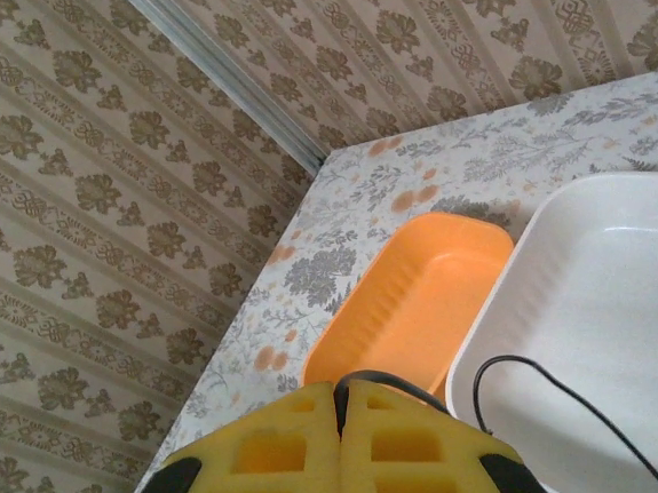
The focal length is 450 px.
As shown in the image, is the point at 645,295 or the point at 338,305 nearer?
the point at 645,295

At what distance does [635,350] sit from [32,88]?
81.7cm

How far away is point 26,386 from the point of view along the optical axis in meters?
0.67

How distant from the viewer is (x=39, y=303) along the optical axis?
67.5 centimetres

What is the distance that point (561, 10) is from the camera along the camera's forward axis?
479 millimetres

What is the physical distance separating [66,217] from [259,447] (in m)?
0.74

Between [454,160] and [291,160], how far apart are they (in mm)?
423

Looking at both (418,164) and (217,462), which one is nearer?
(217,462)

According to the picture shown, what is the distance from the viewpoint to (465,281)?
0.48 metres

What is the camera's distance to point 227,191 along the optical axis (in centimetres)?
86.0

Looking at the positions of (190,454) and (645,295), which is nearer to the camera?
(190,454)

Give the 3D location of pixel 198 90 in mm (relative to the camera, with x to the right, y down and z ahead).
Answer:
(-242, -289, 823)

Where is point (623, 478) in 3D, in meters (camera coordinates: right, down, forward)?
(0.196, 0.155, 0.296)

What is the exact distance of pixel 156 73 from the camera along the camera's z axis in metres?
0.77

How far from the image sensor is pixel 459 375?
1.153ft

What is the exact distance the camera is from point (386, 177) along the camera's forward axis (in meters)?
0.71

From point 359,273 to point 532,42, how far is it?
36.1 centimetres
